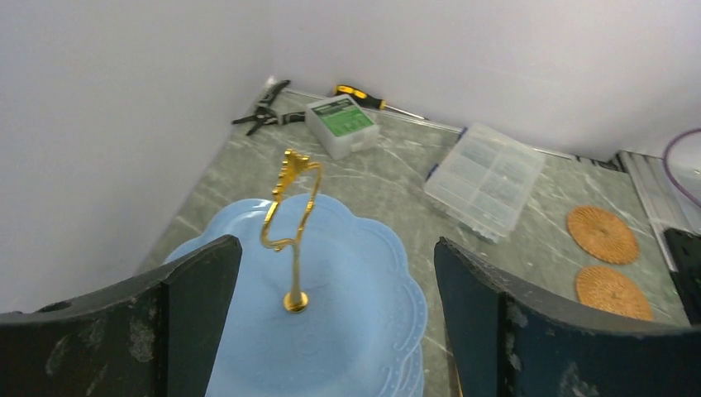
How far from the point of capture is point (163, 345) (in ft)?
0.29

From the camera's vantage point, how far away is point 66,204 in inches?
12.57

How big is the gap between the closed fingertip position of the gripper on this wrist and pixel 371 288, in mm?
86

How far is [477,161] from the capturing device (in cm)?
56.4

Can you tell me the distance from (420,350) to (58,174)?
32.7 centimetres

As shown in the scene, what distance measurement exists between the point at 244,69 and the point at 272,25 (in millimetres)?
121

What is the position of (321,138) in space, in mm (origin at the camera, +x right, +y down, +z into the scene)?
(-47, -104, 596)

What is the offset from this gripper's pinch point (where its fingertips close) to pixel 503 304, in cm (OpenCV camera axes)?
(4.1, 0.6, -6.7)

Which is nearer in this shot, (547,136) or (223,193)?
(223,193)

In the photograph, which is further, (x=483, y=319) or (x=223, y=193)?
(x=223, y=193)

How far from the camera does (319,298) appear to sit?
22.0 cm

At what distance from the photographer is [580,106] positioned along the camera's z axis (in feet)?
2.10

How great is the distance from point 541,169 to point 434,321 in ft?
1.06

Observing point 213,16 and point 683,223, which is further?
point 683,223

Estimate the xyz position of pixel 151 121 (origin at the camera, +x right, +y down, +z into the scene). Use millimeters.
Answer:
(-227, -91, 406)

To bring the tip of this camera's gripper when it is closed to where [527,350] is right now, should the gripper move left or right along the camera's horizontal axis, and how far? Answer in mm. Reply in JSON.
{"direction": "right", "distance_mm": 41}

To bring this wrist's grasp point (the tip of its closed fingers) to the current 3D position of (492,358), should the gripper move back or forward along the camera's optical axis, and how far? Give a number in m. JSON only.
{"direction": "back", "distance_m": 0.062}

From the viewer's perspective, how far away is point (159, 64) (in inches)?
15.72

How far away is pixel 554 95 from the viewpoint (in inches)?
25.10

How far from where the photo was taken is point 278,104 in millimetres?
661

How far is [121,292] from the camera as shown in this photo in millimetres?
86

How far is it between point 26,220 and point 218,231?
0.18m

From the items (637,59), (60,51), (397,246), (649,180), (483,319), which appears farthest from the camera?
(649,180)

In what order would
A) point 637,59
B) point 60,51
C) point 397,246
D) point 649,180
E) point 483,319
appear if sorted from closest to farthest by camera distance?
point 483,319
point 397,246
point 60,51
point 637,59
point 649,180

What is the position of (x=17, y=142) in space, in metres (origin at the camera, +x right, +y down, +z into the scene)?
(-0.249, -0.044, 0.265)

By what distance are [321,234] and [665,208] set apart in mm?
668

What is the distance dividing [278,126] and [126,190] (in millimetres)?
288
